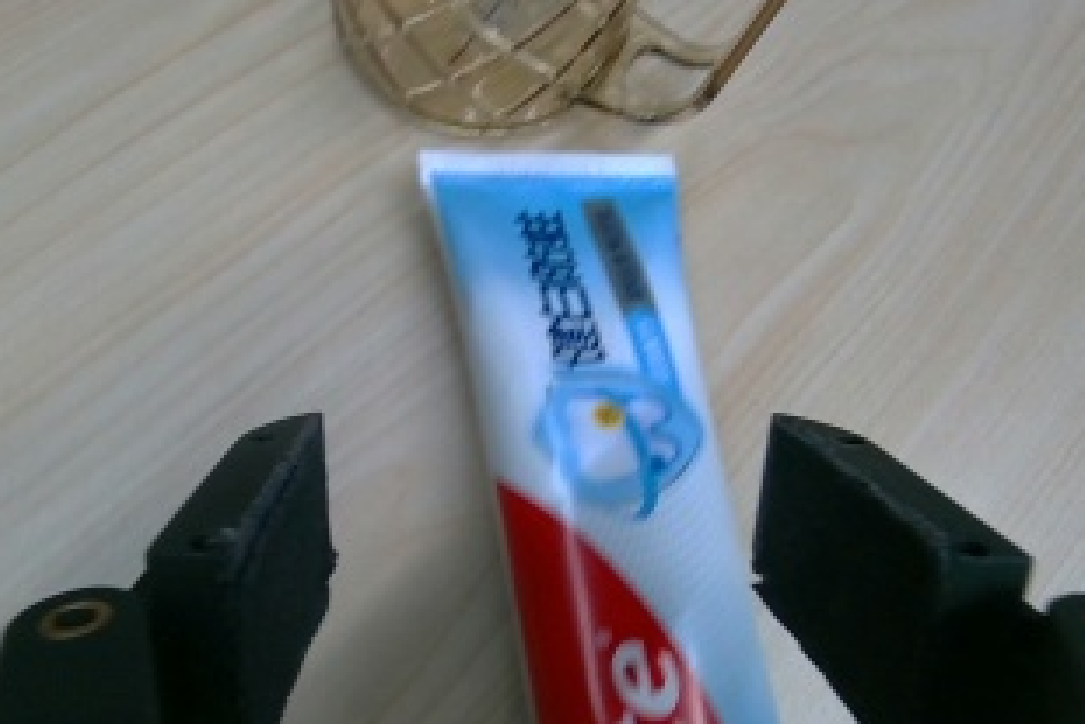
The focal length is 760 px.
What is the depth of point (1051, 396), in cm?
17.1
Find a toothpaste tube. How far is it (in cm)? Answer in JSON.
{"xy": [652, 697], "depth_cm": 11.3}
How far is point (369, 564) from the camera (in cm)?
14.5
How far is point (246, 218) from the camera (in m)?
0.169
